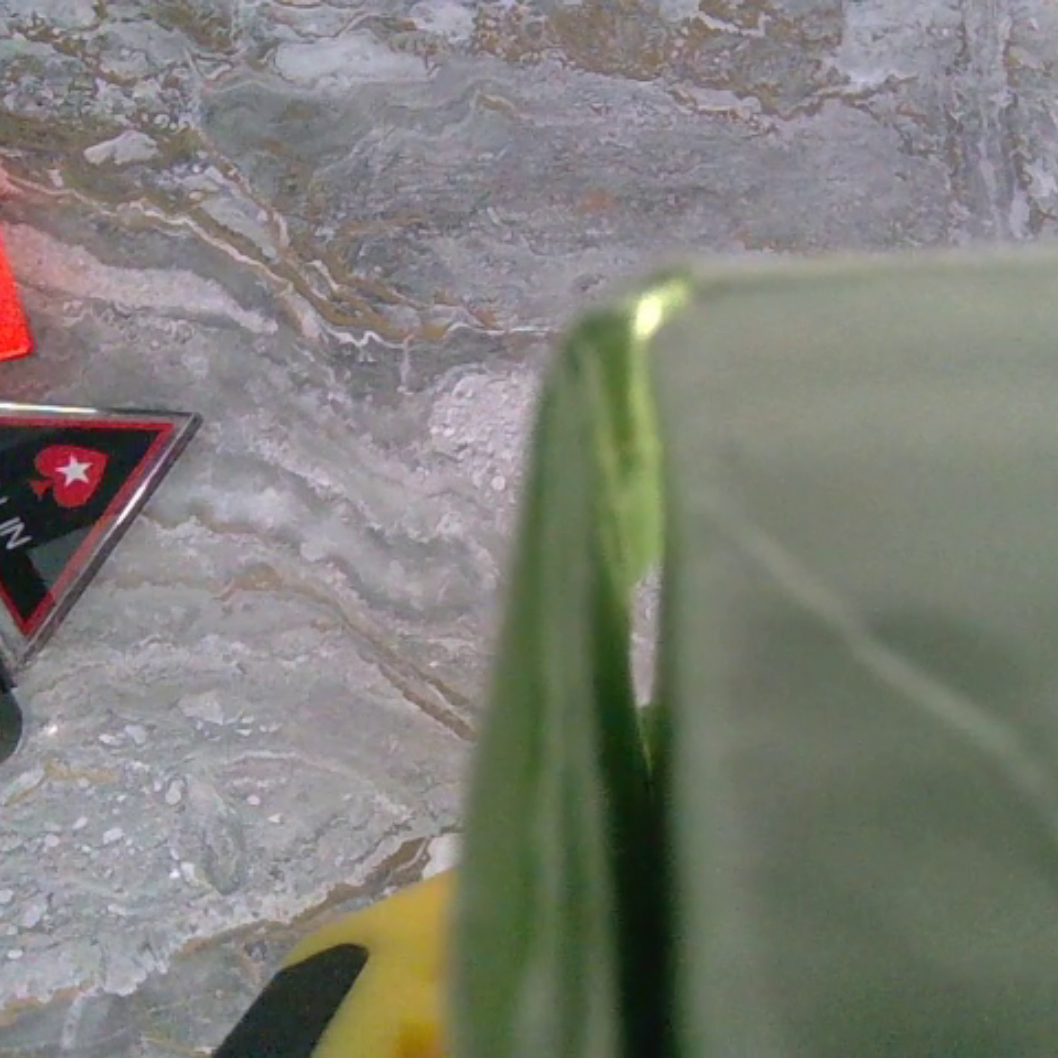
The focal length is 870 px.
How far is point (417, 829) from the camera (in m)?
0.224
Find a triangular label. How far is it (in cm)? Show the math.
Pixel: (36, 486)
Endpoints: (53, 627), (65, 409)
Size in the image = sqrt((65 - 53)^2 + (627 - 409)^2) = 218 px
Physical size: about 5.2 cm
Depth = focal length * physical size / size in the image = 870 * 5.2 / 218 = 20.8 cm
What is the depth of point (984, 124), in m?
0.293
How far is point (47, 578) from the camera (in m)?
0.199
